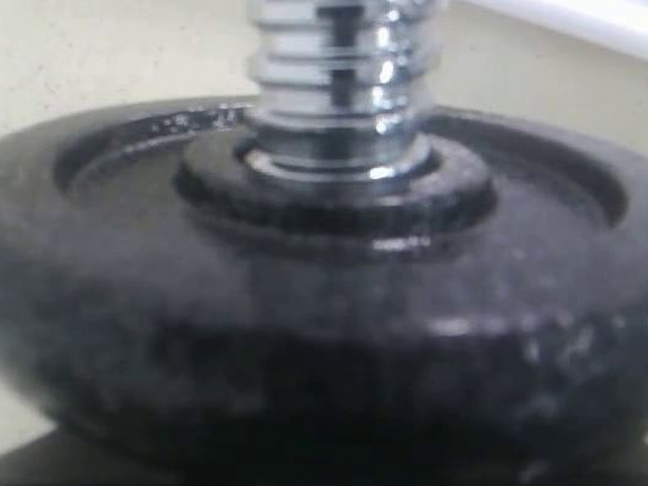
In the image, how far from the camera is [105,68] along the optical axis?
17.8cm

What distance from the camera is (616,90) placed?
0.607 ft

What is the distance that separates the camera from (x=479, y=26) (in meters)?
0.183

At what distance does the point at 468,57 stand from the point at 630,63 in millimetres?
50

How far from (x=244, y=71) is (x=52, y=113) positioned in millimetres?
59

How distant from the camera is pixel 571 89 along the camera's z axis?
0.607 ft

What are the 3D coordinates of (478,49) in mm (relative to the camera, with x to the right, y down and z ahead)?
(48, -60, 184)

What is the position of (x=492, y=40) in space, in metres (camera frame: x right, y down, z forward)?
(0.052, -0.062, 0.184)

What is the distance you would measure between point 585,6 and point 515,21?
0.021 metres

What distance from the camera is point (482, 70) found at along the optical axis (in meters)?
0.184

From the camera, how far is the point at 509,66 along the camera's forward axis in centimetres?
18.4

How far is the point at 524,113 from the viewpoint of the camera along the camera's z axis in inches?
7.29

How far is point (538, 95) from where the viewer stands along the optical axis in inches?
7.27

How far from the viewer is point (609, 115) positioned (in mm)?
185

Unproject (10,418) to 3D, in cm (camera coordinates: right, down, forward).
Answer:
(-9.2, 5.1, 18.0)
